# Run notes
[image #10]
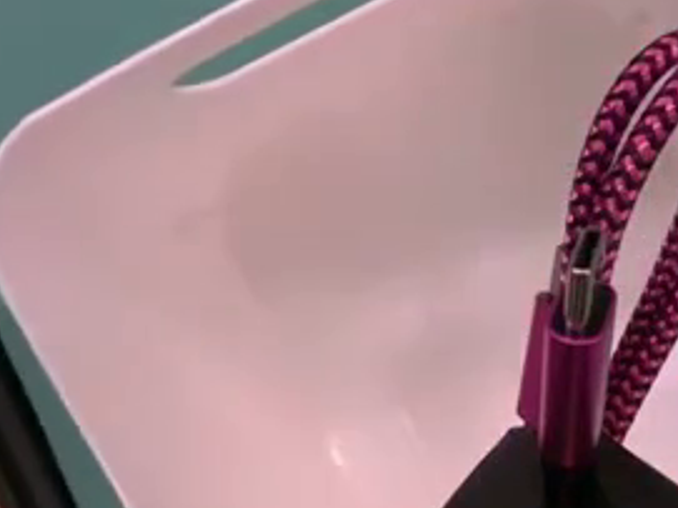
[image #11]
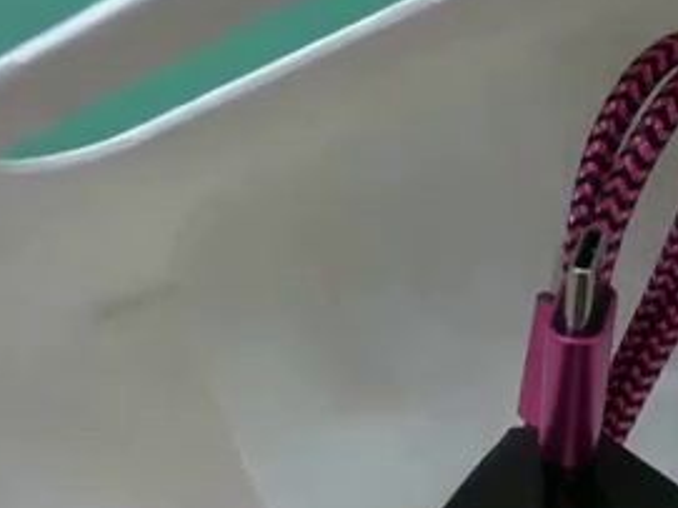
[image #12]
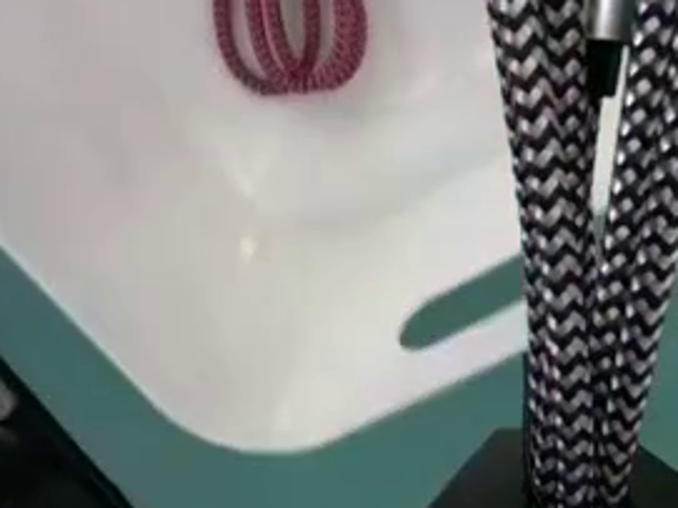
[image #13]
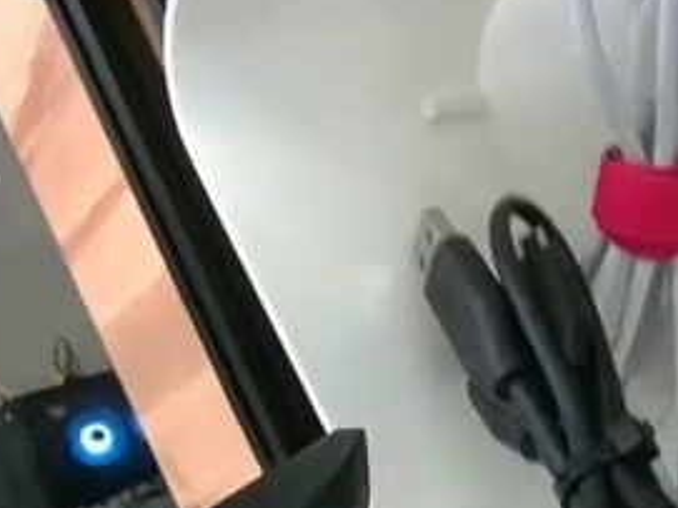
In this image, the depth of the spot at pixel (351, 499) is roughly 3.8 inches.
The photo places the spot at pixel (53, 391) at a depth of 64.7 inches.
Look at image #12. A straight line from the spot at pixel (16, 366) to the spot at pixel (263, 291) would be 3.3 inches long.
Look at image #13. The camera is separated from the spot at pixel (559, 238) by 5.6 inches.
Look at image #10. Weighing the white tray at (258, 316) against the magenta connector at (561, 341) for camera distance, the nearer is the magenta connector.
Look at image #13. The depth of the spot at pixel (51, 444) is 62.9 inches.
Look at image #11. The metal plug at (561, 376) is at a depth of 3.6 inches.
